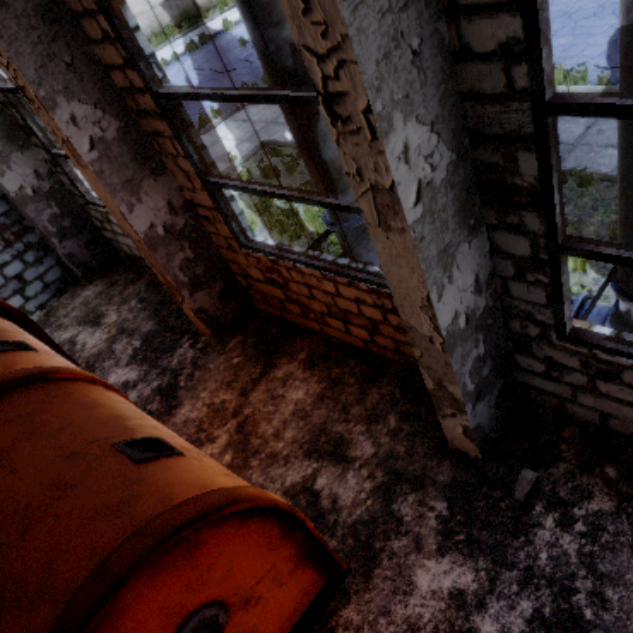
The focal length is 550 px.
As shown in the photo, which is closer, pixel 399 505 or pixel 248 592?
pixel 248 592

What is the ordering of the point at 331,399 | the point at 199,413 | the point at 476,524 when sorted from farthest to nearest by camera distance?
the point at 199,413 > the point at 331,399 > the point at 476,524

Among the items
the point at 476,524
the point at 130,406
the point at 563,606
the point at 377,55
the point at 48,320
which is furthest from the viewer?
the point at 48,320

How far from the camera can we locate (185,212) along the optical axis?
764 centimetres

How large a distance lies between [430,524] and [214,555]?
212 cm

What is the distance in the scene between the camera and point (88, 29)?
626 cm

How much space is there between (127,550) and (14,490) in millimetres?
1400

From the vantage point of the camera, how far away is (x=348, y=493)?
578 centimetres

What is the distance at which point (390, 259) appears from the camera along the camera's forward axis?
153 inches

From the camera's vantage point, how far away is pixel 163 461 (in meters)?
4.51

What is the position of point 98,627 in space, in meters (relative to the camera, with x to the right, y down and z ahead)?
(-1.30, 1.91, 3.53)

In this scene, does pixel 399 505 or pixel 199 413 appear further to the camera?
pixel 199 413

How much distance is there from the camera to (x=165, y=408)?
26.3ft

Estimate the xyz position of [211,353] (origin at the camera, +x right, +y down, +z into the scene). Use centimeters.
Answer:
(-148, 57, 845)

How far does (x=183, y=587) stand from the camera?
154 inches

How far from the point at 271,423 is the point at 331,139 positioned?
11.7ft

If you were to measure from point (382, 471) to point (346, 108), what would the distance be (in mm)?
3898

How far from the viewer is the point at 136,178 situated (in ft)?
23.3

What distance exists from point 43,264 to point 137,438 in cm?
766

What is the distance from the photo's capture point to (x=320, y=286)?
267 inches

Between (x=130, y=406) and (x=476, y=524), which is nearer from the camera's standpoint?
(x=476, y=524)

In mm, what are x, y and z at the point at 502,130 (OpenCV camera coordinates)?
(1224, -1206, 3466)

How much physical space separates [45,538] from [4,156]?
8041mm
